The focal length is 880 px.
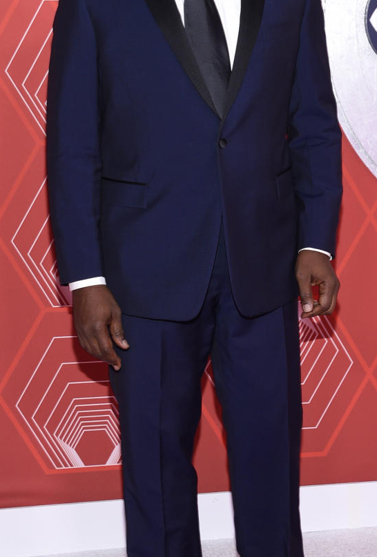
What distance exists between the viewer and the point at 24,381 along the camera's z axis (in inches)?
95.0

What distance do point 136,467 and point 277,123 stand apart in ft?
2.51

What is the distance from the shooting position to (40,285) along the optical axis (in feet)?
7.74

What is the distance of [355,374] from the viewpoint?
2520 millimetres

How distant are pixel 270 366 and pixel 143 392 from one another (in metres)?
0.27

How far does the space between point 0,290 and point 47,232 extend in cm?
20

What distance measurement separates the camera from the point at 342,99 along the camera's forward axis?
2.35 m

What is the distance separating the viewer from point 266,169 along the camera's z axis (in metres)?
1.78

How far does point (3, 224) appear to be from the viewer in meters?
2.32

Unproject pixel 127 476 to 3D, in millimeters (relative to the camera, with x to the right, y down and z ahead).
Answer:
(-127, 413, 1852)

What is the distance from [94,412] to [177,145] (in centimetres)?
100

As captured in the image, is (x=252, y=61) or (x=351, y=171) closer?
(x=252, y=61)

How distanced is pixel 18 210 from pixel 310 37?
0.91m

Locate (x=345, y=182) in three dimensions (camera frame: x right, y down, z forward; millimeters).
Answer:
(432, -264, 2410)

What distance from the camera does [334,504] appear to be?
2.56 meters

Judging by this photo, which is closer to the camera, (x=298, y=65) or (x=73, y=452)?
(x=298, y=65)

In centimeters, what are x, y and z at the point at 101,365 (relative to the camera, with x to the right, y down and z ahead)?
(-24, 24, 242)

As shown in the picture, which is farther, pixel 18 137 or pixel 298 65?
pixel 18 137

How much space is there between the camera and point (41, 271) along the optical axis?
235 centimetres

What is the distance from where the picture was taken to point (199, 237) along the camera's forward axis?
5.67 ft

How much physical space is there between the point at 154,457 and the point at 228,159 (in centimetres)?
62
